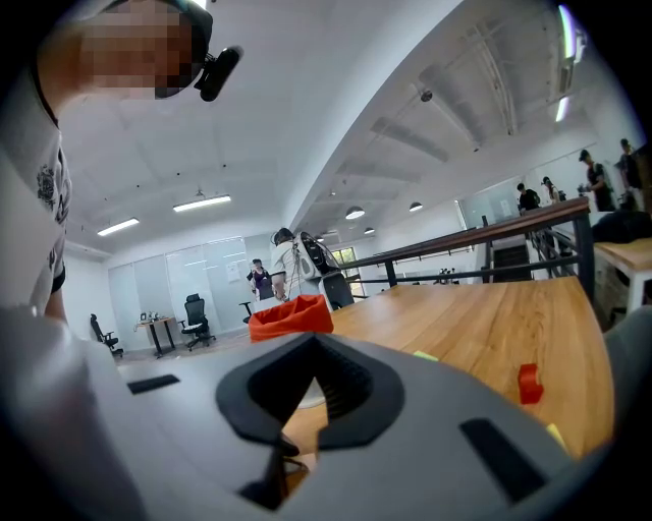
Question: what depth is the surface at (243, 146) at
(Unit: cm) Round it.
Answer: Maybe 225 centimeters.

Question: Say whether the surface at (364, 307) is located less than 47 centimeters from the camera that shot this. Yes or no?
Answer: no

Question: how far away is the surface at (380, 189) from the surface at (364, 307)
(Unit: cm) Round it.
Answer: It comes to 530 centimeters.

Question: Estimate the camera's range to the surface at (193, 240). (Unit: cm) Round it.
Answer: 335 centimeters, roughly.

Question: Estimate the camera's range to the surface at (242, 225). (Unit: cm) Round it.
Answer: Its depth is about 381 centimeters.

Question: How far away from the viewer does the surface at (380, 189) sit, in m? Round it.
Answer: The camera is 4.89 meters from the surface at (380, 189).

